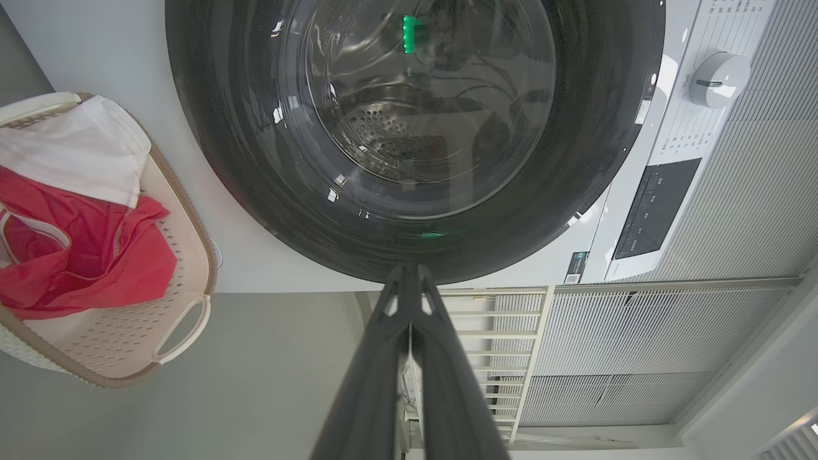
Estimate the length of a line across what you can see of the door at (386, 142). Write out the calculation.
Actual size ≈ 49.4 cm
Opposite edges: (199, 142), (633, 142)
Apparent size = 633 - 199 = 434 px
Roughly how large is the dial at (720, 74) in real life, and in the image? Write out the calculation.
Actual size ≈ 5.7 cm
Opposite edges: (711, 108), (727, 52)
Apparent size = sqrt((727 - 711)^2 + (108 - 52)^2) = 58 px
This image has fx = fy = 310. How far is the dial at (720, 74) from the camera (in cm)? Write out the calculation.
Depth = focal length * actual size / apparent size = 310 * 5.7 / 58 = 30.5 cm
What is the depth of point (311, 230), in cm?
43.7
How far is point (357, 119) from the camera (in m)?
0.42
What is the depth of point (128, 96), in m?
0.37
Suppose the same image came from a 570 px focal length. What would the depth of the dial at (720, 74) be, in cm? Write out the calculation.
Depth = focal length * actual size / apparent size = 570 * 5.7 / 58 = 56.0 cm
